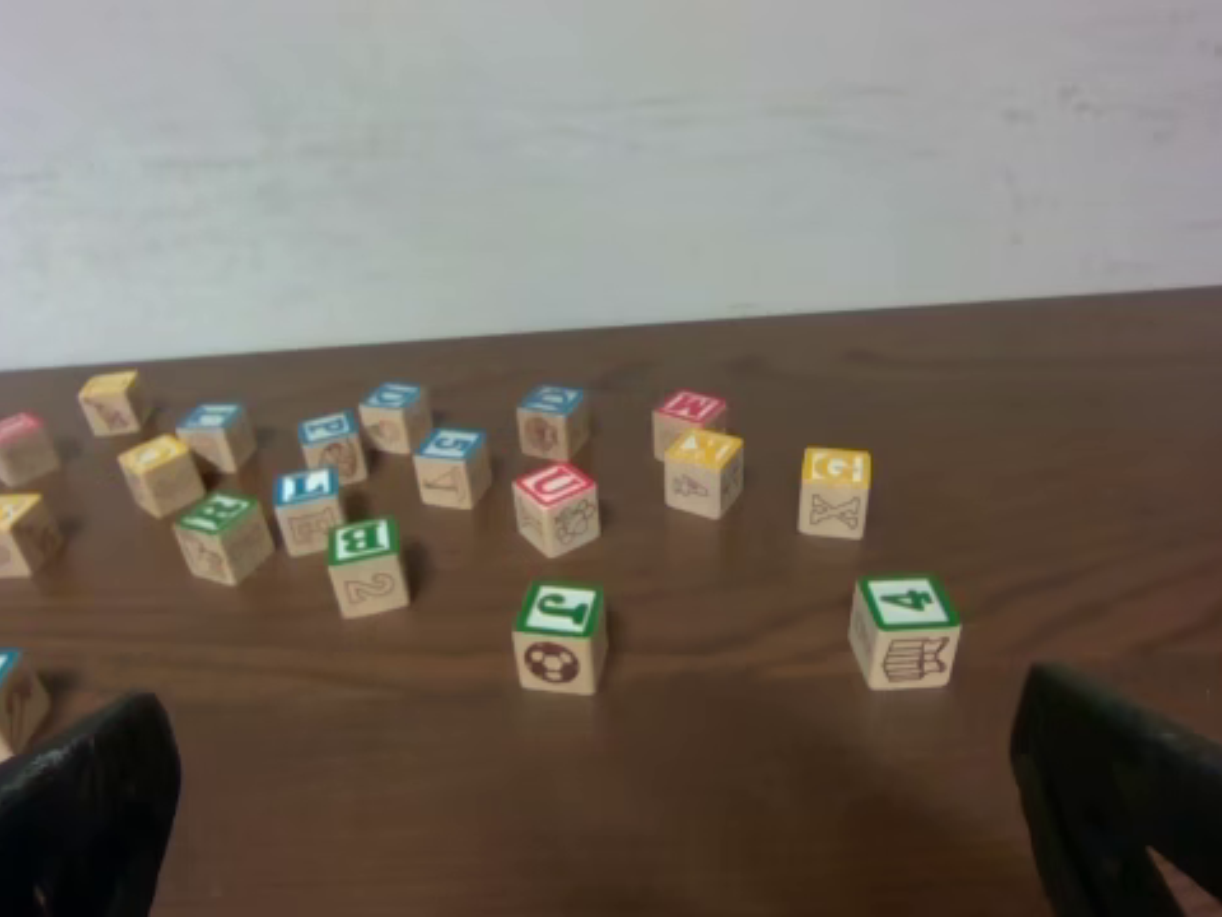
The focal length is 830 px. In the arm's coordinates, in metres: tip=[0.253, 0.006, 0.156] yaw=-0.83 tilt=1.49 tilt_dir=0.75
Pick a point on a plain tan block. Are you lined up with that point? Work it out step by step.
Plain tan block: at (8, 533)
Going straight down, the gripper lands: below the image
Offset right in the image: about -0.288 m
Offset up in the image: about 0.258 m
Image right, in the arm's axes = (cos(yaw), sin(yaw)) = (cos(-0.83), sin(-0.83)) = (0.675, -0.738)
Image up, in the arm's axes = (-sin(yaw), cos(yaw)) = (0.738, 0.675)
Move = offset right * image right + offset up * image up = -0.288 * (0.675, -0.738) + 0.258 * (0.738, 0.675) = (-0.004, 0.387) m
Goal = tip + move = (0.253, 0.006) + (-0.004, 0.387) = (0.249, 0.393) m
Distance to move = sqrt((-0.004)^2 + 0.387^2) = 0.387 m
Lined up (within 0.02 m)? 0.387 >= 0.02, so no
